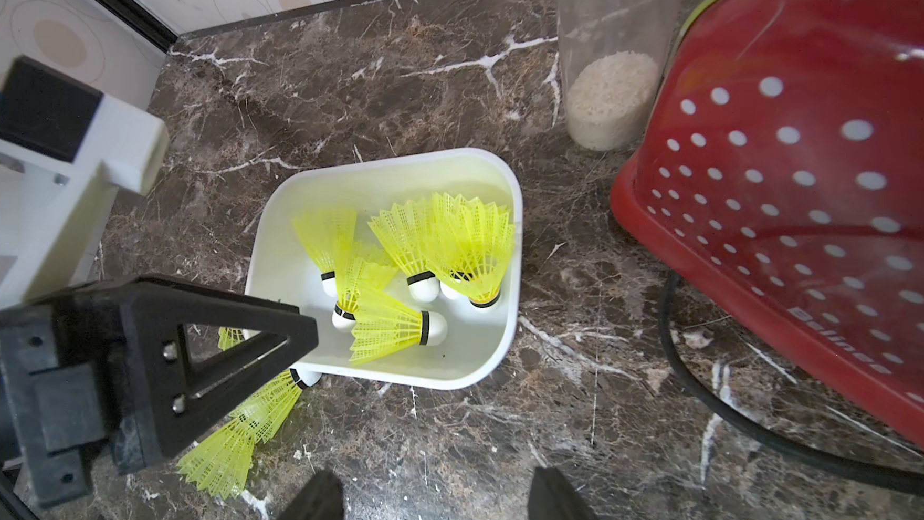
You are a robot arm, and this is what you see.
[request] If a printer prints this photo starting from its bottom edge, which of the marble or the shuttlecock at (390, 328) gets printed first?
[reply] the shuttlecock
[request] Going from the bottom of the image toward the top, which do you get to later: the shuttlecock or the marble?
[reply] the marble
